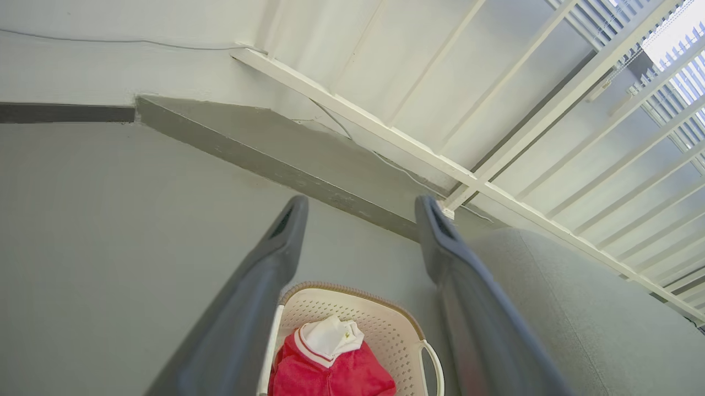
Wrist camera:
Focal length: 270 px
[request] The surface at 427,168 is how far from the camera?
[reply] 1107 mm
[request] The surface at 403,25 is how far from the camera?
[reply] 836 mm
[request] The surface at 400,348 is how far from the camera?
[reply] 499 mm
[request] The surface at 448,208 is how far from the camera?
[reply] 1001 mm
